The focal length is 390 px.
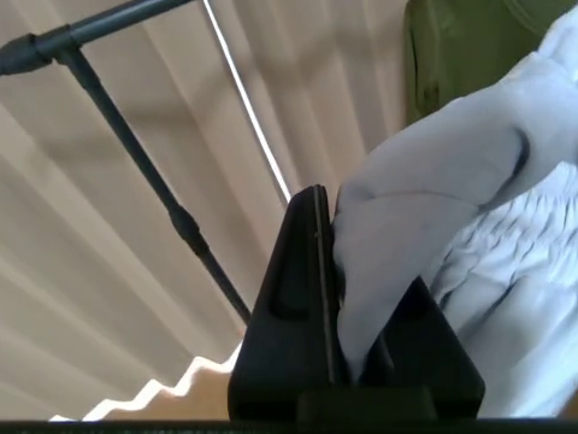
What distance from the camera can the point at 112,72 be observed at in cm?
70.2

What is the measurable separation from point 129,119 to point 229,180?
261 millimetres

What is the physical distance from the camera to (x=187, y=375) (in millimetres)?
1394

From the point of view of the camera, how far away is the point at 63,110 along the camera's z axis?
0.733 meters

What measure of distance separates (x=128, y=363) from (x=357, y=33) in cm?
115.8

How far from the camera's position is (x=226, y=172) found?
3.004 ft

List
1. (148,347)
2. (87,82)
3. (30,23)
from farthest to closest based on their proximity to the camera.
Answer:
1. (148,347)
2. (30,23)
3. (87,82)

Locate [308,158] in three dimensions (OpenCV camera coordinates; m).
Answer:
(0.047, -0.131, 0.891)

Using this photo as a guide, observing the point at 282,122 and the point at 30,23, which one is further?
the point at 282,122

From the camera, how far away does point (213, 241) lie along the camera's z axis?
98.8 cm

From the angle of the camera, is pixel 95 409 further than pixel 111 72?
Yes

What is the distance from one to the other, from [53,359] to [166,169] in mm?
769

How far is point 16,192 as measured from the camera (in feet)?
2.749

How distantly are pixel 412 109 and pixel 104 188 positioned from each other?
0.678 metres

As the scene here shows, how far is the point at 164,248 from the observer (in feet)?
3.261

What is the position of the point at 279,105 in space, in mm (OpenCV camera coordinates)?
(-16, -219, 779)

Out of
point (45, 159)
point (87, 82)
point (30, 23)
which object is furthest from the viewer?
point (45, 159)

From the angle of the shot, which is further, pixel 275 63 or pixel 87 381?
pixel 87 381

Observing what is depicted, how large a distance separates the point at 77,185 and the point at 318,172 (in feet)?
1.669

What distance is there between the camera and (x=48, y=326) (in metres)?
1.088

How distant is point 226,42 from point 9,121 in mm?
410

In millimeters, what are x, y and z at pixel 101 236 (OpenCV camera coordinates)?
(-424, 45, 916)

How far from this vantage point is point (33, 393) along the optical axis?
1277mm
